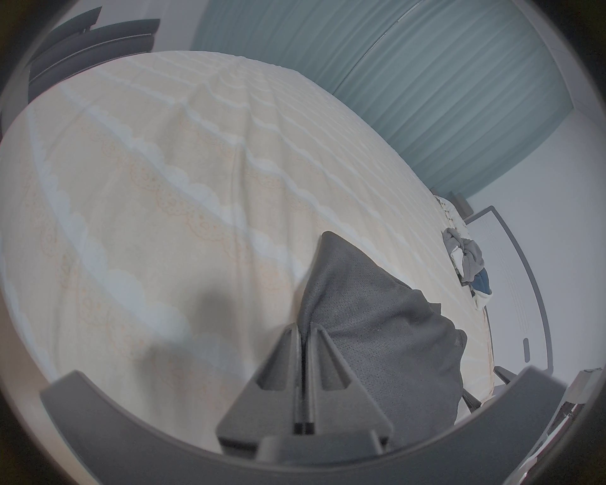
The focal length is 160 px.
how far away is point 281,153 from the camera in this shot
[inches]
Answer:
6.8 in
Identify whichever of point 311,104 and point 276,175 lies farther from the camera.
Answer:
point 311,104
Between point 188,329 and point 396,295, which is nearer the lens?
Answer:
point 188,329
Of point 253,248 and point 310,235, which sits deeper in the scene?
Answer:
point 310,235
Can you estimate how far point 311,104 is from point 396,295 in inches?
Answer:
19.6 in
